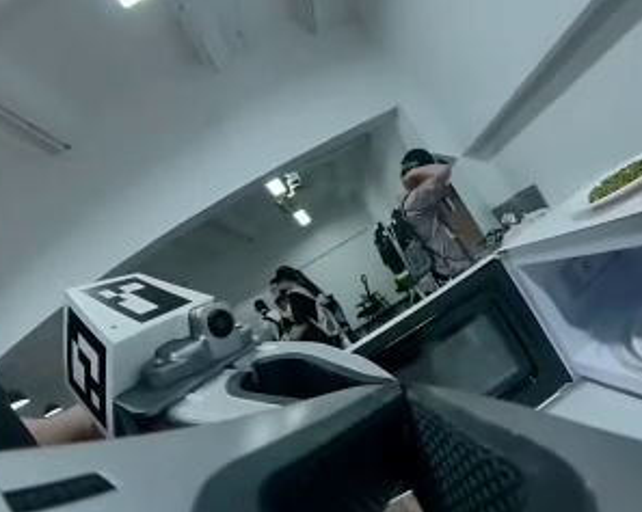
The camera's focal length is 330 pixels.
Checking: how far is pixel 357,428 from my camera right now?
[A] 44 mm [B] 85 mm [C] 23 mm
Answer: B
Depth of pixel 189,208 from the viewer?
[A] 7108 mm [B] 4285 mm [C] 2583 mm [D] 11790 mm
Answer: C
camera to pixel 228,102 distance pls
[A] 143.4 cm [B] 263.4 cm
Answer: B
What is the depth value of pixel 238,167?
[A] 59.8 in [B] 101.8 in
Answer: B
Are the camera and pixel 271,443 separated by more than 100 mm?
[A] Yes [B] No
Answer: B
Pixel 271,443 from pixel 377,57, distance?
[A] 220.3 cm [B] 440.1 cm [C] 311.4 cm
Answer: C
